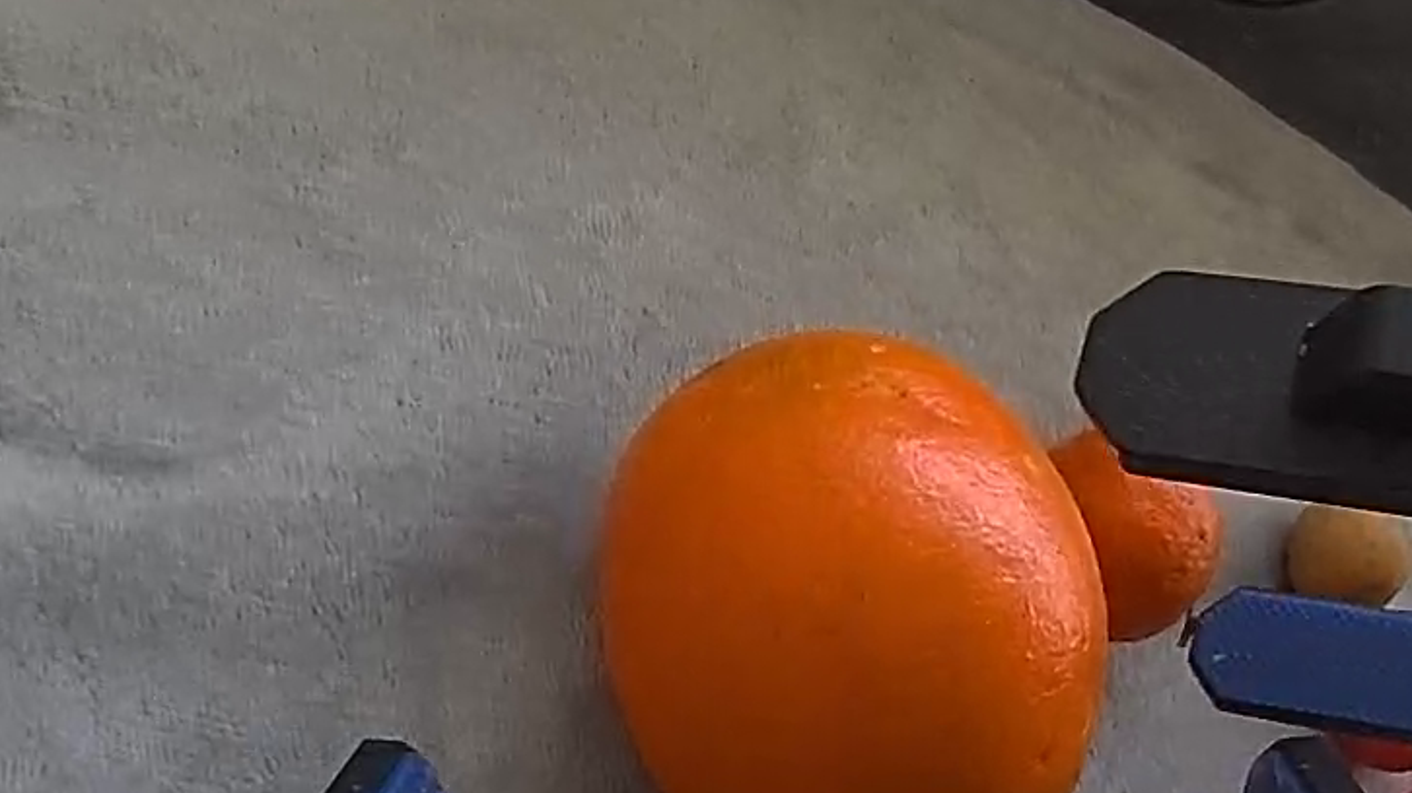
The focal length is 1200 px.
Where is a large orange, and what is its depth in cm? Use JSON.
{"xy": [852, 617], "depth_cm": 12.5}
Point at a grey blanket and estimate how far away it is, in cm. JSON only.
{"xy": [129, 397], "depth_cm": 14.2}
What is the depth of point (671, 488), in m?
0.136
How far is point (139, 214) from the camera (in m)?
0.151
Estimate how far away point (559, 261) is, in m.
0.183
